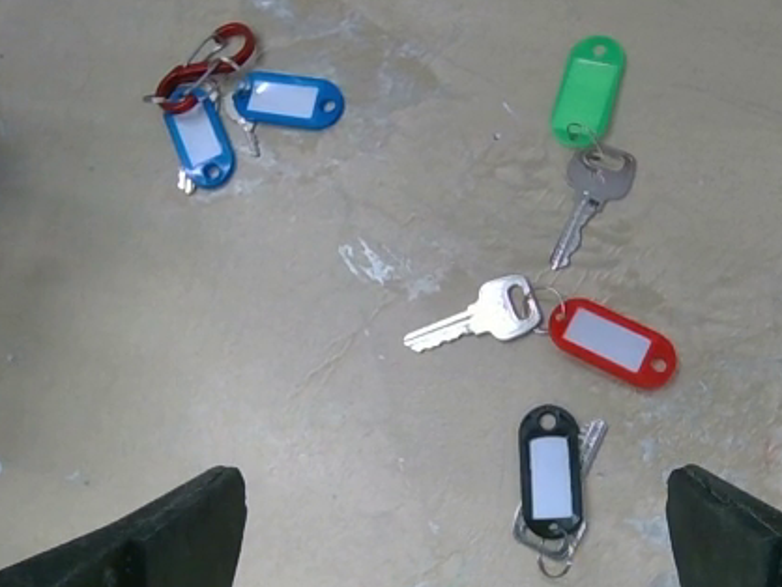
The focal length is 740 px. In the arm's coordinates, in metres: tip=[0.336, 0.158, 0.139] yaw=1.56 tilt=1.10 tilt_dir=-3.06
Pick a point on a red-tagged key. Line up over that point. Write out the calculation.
Red-tagged key: at (610, 343)
Where the gripper would land: (519, 511)
Error right in the image ≈ 0.035 m
Error up in the image ≈ 0.060 m
Image right, in the arm's axes = (cos(yaw), sin(yaw)) = (cos(1.56), sin(1.56)) = (0.011, 1.000)
Image up, in the arm's axes = (-sin(yaw), cos(yaw)) = (-1.000, 0.011)
Move = error right · image right + error up · image up = 0.035 · (0.011, 1.000) + 0.060 · (-1.000, 0.011) = (-0.060, 0.036) m
Target = tip + move = (0.336, 0.158) + (-0.060, 0.036) = (0.276, 0.194) m
Distance to move = √((-0.060)² + 0.036²) = 0.070 m
Lined up before moving (within 0.02 m)? 0.070 ≥ 0.02, so no
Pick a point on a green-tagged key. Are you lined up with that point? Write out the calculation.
Green-tagged key: at (593, 68)
Where the gripper would land: (519, 511)
Error right in the image ≈ 0.034 m
Error up in the image ≈ 0.172 m
Image right, in the arm's axes = (cos(yaw), sin(yaw)) = (cos(1.56), sin(1.56)) = (0.011, 1.000)
Image up, in the arm's axes = (-sin(yaw), cos(yaw)) = (-1.000, 0.011)
Move = error right · image right + error up · image up = 0.034 · (0.011, 1.000) + 0.172 · (-1.000, 0.011) = (-0.172, 0.036) m
Target = tip + move = (0.336, 0.158) + (-0.172, 0.036) = (0.164, 0.194) m
Distance to move = √((-0.172)² + 0.036²) = 0.176 m
Lined up (within 0.02 m)? 0.176 ≥ 0.02, so no
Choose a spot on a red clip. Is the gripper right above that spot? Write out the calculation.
Red clip: at (195, 71)
Where the gripper would land: (519, 511)
Error right in the image ≈ -0.135 m
Error up in the image ≈ 0.190 m
Image right, in the arm's axes = (cos(yaw), sin(yaw)) = (cos(1.56), sin(1.56)) = (0.011, 1.000)
Image up, in the arm's axes = (-sin(yaw), cos(yaw)) = (-1.000, 0.011)
Move = error right · image right + error up · image up = -0.135 · (0.011, 1.000) + 0.190 · (-1.000, 0.011) = (-0.191, -0.133) m
Target = tip + move = (0.336, 0.158) + (-0.191, -0.133) = (0.145, 0.025) m
Distance to move = √((-0.191)² + (-0.133)²) = 0.233 m
Lined up (within 0.02 m)? 0.233 ≥ 0.02, so no
